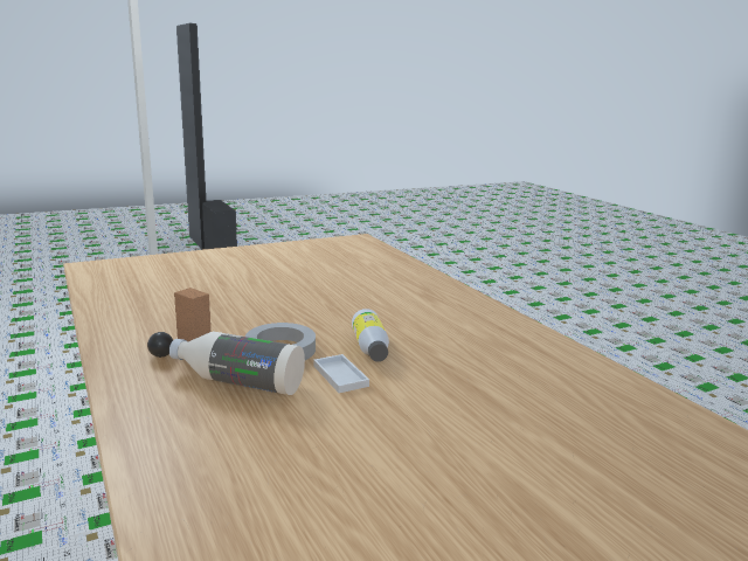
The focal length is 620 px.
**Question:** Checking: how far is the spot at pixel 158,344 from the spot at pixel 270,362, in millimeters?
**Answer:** 218 millimetres

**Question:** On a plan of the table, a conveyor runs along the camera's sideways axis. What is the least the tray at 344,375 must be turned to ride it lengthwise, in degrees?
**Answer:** 62 degrees

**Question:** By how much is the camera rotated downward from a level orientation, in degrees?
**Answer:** 19 degrees

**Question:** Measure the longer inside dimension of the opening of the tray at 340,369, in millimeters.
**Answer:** 86 millimetres

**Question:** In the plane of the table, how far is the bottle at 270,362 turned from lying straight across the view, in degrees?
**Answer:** 18 degrees

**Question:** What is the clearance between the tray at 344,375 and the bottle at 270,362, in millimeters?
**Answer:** 34 millimetres

